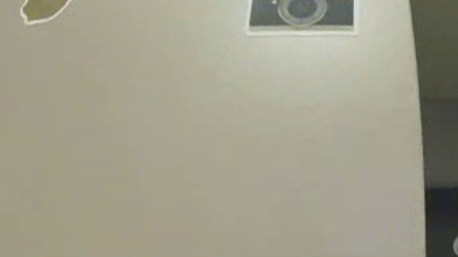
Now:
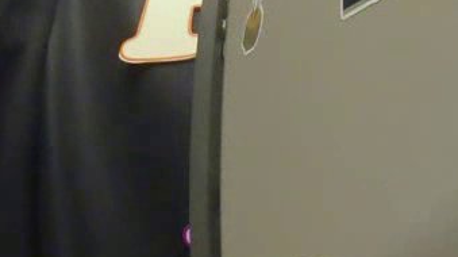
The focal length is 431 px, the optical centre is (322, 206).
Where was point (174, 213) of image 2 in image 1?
hidden
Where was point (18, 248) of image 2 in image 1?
out of view
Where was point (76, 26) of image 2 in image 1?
hidden
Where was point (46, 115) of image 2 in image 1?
out of view
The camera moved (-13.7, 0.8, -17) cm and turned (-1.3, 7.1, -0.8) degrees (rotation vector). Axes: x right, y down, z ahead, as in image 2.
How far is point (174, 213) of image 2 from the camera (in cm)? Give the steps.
In image 1: hidden, so can't triangulate
Depth by eye ≈ 70.5 cm
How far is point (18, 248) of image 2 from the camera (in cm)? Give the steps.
In image 1: out of view, so can't triangulate
Depth by eye ≈ 60.8 cm
